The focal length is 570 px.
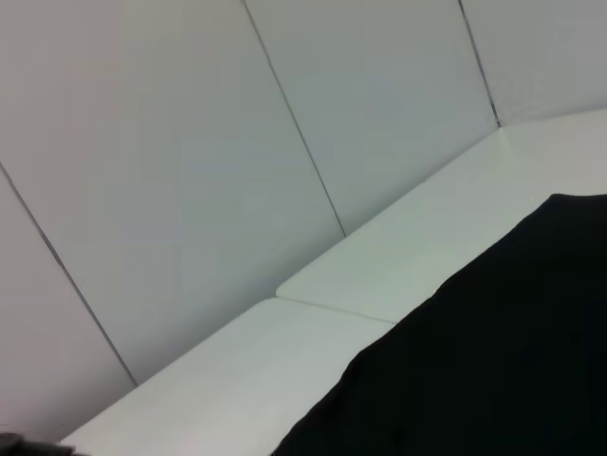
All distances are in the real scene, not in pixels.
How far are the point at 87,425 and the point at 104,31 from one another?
48.6 centimetres

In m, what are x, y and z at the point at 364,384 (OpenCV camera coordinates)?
(0.050, 0.139, 0.517)

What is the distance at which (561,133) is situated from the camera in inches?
36.20

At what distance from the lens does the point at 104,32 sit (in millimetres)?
734

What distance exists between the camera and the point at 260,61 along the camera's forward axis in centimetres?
84.4

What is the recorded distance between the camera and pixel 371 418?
469 mm

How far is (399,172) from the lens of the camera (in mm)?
997

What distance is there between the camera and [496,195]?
806 millimetres

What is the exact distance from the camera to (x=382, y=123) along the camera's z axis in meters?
0.97

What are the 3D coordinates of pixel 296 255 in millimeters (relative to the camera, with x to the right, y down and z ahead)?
(-20, 41, 911)

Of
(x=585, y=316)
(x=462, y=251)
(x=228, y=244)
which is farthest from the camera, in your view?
(x=228, y=244)

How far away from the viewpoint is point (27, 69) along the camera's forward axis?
0.69 meters

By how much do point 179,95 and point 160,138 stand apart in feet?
0.21

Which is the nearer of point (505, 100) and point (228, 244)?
point (228, 244)

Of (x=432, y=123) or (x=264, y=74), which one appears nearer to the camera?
(x=264, y=74)

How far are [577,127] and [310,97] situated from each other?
16.68 inches

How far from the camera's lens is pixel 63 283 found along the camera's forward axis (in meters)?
0.74

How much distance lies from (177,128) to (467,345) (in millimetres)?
491

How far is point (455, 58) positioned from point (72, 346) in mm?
774

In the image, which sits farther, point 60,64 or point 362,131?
point 362,131

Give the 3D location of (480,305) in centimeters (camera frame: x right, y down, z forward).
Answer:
(16.6, 7.3, 56.0)

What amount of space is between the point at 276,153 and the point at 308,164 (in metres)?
0.06

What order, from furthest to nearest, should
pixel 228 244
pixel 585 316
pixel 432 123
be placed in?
pixel 432 123 → pixel 228 244 → pixel 585 316
